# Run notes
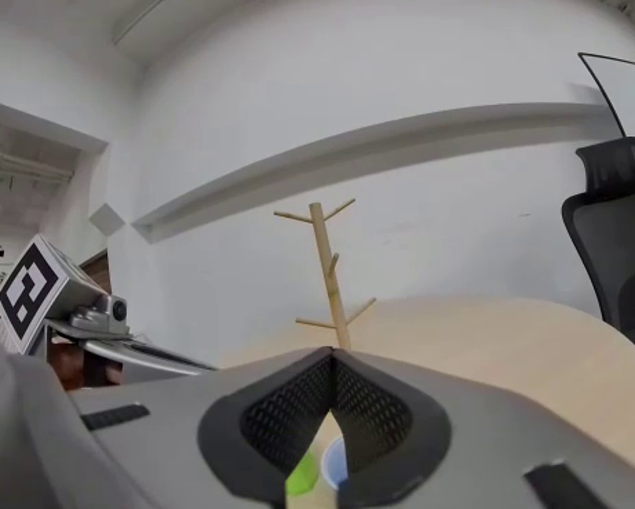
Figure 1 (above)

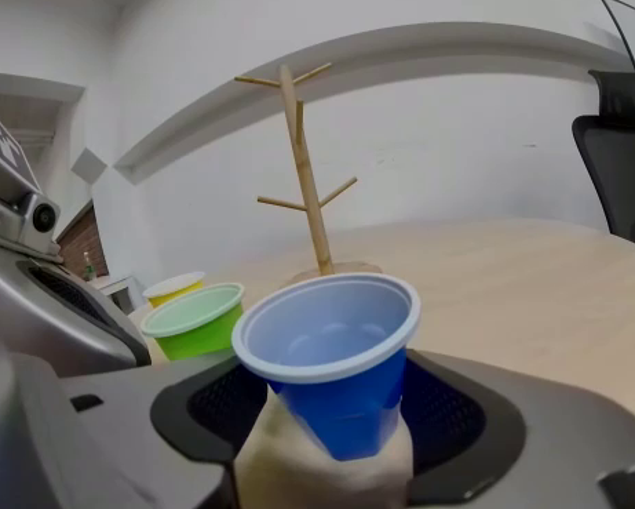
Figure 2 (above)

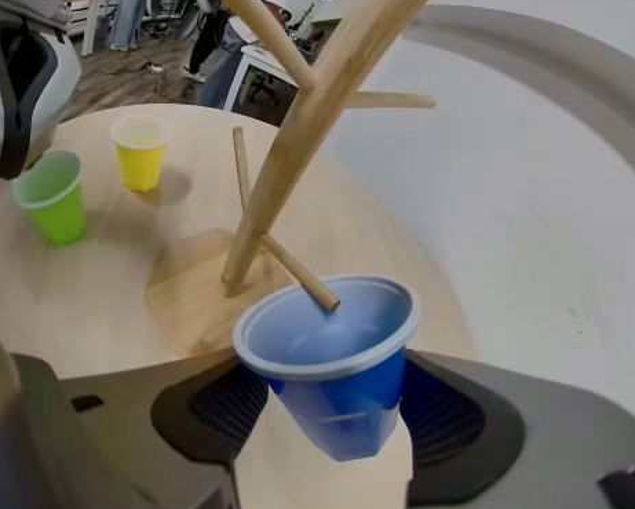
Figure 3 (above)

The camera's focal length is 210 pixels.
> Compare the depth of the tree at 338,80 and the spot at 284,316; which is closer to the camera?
tree at 338,80
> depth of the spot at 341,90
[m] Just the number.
0.065
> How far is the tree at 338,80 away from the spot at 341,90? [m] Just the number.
0.004
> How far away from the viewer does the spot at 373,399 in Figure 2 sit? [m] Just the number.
0.075
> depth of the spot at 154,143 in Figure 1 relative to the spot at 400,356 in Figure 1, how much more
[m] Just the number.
0.743
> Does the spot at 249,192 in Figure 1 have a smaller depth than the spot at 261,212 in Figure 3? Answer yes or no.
No.
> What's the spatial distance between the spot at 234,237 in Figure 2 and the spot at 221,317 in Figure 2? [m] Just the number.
1.000
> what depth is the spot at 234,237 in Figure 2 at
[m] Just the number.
1.040
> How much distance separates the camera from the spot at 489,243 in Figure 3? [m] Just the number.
0.456
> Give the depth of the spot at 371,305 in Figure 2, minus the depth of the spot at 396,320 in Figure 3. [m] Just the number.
0.023
